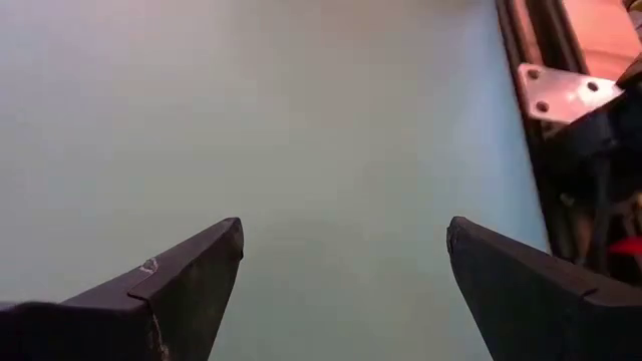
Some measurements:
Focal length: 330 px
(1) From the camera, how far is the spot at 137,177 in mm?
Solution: 191mm
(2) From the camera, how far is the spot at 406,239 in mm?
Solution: 211mm
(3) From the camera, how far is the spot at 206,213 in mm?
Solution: 192mm
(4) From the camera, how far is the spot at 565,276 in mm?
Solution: 67mm
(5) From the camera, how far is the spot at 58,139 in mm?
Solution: 191mm
